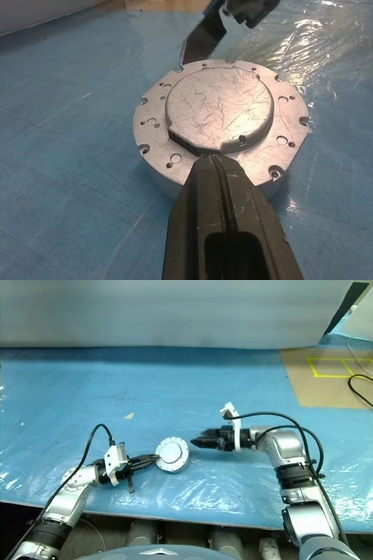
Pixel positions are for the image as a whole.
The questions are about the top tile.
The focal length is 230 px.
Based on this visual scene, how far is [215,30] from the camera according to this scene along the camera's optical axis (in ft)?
0.662

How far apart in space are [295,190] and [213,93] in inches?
2.92

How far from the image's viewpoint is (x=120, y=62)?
31.0 centimetres

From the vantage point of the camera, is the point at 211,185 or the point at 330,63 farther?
the point at 330,63

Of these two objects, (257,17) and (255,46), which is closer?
(257,17)

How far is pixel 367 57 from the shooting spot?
0.248 metres

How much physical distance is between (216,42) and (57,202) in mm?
177

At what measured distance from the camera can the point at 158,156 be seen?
11.3cm

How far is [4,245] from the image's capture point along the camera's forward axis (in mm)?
125

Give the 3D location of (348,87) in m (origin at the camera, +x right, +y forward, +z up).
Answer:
(0.147, 0.207, 0.050)

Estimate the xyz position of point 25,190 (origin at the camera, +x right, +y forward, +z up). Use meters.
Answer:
(-0.110, 0.152, -0.033)

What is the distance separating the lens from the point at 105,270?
0.109 metres

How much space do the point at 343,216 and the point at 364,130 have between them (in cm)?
7.9

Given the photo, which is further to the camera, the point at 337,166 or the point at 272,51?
the point at 272,51

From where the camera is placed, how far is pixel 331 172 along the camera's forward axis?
5.46 inches

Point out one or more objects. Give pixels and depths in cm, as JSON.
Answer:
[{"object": "scratched silver lid", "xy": [218, 105], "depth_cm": 12.1}]

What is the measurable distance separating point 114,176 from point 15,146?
0.357 feet

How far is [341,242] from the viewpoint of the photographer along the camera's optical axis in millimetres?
108
